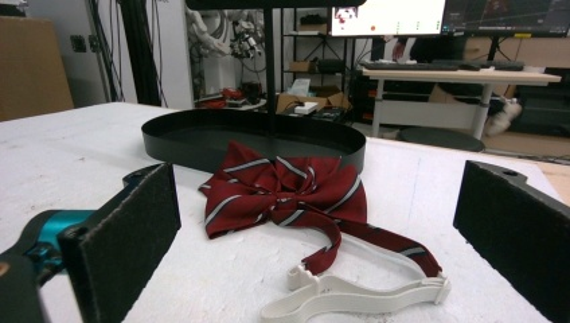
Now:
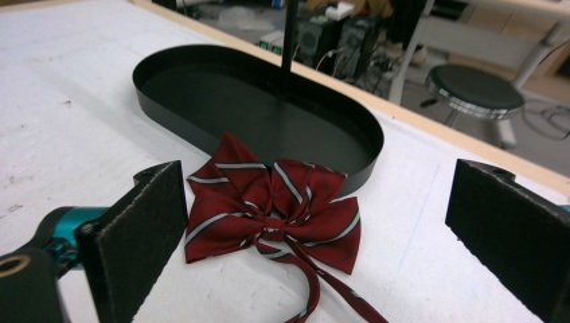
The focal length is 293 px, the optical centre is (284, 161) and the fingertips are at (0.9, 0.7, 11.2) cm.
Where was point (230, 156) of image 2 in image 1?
[236, 160]
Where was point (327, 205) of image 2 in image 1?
[330, 176]
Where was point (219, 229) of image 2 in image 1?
[236, 207]
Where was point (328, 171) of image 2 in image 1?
[324, 157]
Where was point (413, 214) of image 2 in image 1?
[408, 187]
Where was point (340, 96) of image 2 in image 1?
[322, 122]
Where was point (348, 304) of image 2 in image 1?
[370, 244]
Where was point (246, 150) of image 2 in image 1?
[251, 150]
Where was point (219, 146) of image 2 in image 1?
[226, 154]
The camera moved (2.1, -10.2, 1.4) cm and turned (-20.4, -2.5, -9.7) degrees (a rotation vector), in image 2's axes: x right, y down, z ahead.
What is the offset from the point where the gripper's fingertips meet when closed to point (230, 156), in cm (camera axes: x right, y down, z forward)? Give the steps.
Same point in image 1: (236, 160)
Lens distortion: small
With the camera's turn undone = (236, 160) rotated by (20.4, 2.5, 9.7) degrees = (256, 44)
Shift in y = 44 − 156 = -112 px
Pixels from centre = 44 − 161 = -117 px
Depth = (focal length × move down − pixels from centre × move ahead) ÷ shift = (293 × (-10.2) − (-117) × 1.4) ÷ (-112) = (-2988.6 − (-163.8)) ÷ (-112) = -2824.8 ÷ (-112) = 25.2 cm
Right of the camera = (x − centre x) × depth ÷ focal length = (230 − 284) × 25.2 ÷ 293 = -4.6 cm
Down from the camera = (y − centre y) × depth ÷ focal length = (156 − 161) × 25.2 ÷ 293 = -0.4 cm
From the fingertips = (right, down, depth) − fingertips = (-4.6, -0.4, 25.2) − (0.9, 0.7, 11.2) = (-5.5, -1.1, 14.0) cm
If I closed now, would that point be between the fingertips? no
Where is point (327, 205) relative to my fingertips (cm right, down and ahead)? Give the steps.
Same point in image 1: (330, 176)
Lens distortion: small
With the camera's turn undone = (330, 176) rotated by (20.4, 2.5, 9.7) degrees = (351, 78)
Shift in y = 78 − 205 = -127 px
Pixels from centre = 78 − 161 = -83 px
Depth = (focal length × move down − pixels from centre × move ahead) ÷ shift = (293 × (-10.2) − (-83) × 1.4) ÷ (-127) = (-2988.6 − (-116.2)) ÷ (-127) = -2872.4 ÷ (-127) = 22.6 cm
Right of the camera = (x − centre x) × depth ÷ focal length = (327 − 284) × 22.6 ÷ 293 = 3.3 cm
Down from the camera = (y − centre y) × depth ÷ focal length = (205 − 161) × 22.6 ÷ 293 = 3.4 cm
From the fingertips = (right, down, depth) − fingertips = (3.3, 3.4, 22.6) − (0.9, 0.7, 11.2) = (2.4, 2.7, 11.4) cm
If I closed now, would that point be between the fingertips? no
